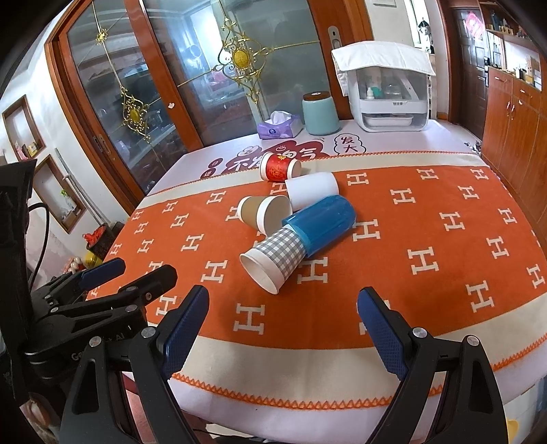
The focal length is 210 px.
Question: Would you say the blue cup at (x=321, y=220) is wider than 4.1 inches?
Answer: no

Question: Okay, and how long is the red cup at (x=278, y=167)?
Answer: about 3.6 inches

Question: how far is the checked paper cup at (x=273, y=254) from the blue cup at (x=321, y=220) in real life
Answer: about 3.5 inches

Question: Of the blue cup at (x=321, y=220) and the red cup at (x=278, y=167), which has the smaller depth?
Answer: the blue cup

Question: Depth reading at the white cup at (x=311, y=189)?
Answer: about 14.4 inches

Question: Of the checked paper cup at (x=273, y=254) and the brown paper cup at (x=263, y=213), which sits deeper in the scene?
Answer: the brown paper cup

